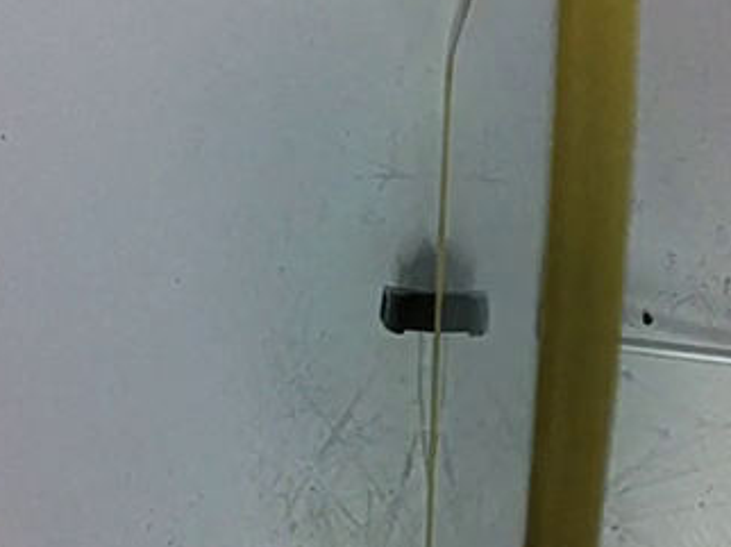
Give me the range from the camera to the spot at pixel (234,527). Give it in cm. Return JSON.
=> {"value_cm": 36.7}
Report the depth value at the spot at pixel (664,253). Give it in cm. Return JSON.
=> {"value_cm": 24.0}
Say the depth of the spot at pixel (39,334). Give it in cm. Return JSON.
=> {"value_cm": 45.3}
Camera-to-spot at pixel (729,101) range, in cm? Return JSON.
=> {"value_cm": 22.4}
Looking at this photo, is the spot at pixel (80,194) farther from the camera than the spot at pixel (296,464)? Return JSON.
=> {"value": true}
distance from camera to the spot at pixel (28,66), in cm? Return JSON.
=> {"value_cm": 44.2}
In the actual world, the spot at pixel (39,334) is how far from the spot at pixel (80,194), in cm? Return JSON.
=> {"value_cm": 9.8}
